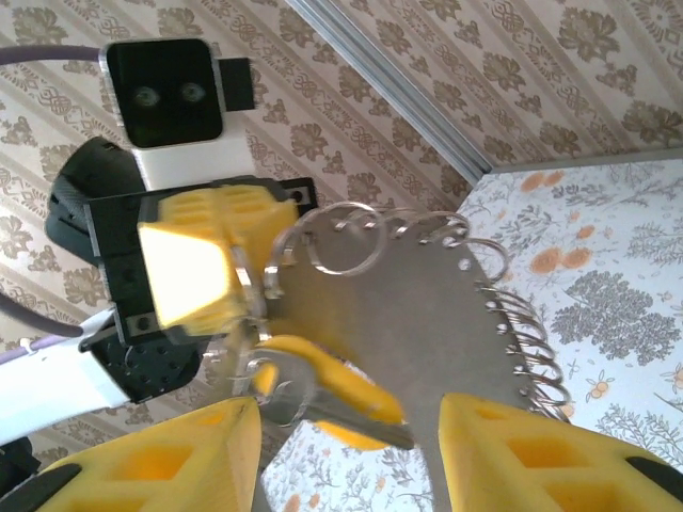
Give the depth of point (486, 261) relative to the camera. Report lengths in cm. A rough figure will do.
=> 61 cm from the camera.
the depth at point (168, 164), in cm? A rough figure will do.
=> That's 18 cm.
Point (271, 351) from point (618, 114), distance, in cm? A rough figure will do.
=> They're about 57 cm apart.
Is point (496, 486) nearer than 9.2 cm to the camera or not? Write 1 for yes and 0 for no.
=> 1
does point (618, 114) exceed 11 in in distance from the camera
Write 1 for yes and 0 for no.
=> 1
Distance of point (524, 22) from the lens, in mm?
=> Roughly 483 mm from the viewpoint.
